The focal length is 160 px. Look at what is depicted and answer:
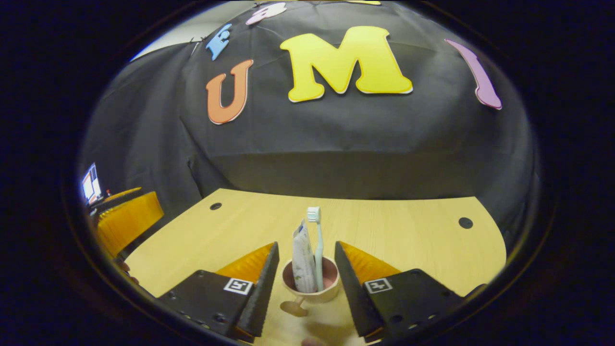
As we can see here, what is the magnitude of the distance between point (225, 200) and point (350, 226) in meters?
0.546

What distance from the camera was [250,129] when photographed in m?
0.568

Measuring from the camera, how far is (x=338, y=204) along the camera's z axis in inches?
20.17

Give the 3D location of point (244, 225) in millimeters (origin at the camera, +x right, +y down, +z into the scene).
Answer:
(-204, 178, 445)

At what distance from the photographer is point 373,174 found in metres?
0.460

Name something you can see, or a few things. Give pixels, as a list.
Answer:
- lit screen (90,184)

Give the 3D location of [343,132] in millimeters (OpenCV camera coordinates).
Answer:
(106, -151, 438)

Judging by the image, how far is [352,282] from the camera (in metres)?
0.076

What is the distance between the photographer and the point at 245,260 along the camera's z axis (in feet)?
0.333

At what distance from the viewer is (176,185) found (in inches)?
29.20

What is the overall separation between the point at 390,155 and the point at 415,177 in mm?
119

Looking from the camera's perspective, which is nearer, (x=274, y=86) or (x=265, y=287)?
(x=265, y=287)

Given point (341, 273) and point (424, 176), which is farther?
point (424, 176)

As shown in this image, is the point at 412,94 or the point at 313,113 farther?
the point at 313,113

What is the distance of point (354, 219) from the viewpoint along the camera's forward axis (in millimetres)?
429

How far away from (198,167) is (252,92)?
635 millimetres

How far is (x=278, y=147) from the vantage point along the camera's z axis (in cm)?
54.5

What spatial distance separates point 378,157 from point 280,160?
1.126ft
